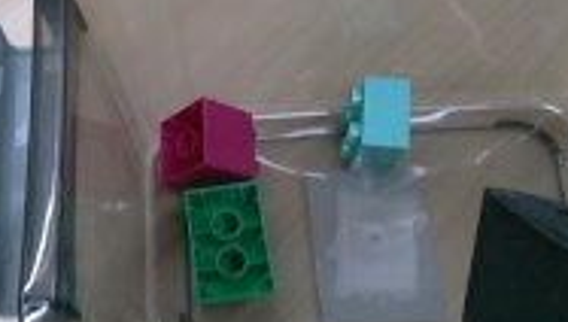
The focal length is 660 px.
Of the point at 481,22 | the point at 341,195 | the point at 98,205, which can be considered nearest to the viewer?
the point at 98,205

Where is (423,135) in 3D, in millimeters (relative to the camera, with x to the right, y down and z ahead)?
(62, -11, 322)

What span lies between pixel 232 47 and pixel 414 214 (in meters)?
0.110

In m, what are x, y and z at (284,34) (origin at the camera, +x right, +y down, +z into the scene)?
(-0.002, -0.050, 0.272)

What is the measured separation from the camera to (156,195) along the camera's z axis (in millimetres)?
301

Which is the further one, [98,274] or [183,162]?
[183,162]

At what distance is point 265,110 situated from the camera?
1.046 ft

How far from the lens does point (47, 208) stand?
169mm

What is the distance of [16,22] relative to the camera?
1.097 ft

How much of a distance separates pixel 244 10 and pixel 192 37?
0.078ft

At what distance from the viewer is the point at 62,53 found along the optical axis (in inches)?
7.53

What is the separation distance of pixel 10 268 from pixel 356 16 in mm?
164

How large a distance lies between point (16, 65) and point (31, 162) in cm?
4.6

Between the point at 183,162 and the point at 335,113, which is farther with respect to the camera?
the point at 335,113

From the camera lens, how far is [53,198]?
0.171 metres

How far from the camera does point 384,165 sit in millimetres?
302

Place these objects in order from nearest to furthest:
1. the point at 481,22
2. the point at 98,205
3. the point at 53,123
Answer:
the point at 53,123
the point at 98,205
the point at 481,22

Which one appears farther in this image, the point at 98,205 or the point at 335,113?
the point at 335,113

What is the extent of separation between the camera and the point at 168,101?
29.8cm

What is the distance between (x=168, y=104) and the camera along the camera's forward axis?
30.0 cm

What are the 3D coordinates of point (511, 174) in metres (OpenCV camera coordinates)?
(0.099, 0.007, 0.319)

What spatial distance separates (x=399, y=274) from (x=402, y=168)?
0.050 m

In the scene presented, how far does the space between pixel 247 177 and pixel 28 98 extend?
111 millimetres
